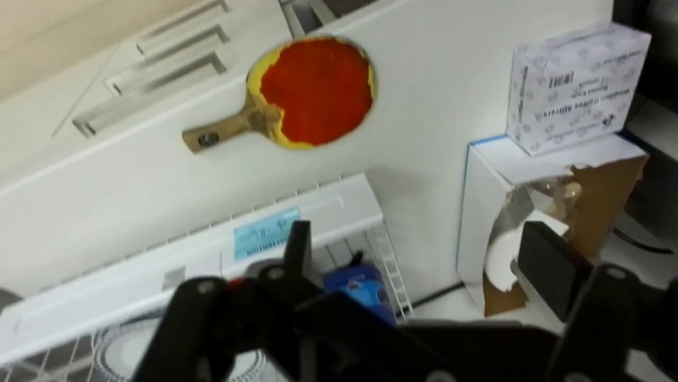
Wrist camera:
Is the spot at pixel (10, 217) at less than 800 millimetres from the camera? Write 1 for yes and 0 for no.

1

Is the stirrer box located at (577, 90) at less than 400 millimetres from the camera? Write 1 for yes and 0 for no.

0

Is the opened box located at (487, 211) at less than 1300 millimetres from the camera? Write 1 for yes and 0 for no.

1

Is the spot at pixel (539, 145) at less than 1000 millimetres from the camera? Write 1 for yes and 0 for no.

1

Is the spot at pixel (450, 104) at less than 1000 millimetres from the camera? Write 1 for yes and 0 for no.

1

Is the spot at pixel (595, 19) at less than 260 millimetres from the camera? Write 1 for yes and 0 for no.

0

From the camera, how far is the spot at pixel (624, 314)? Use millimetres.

90 millimetres or so.

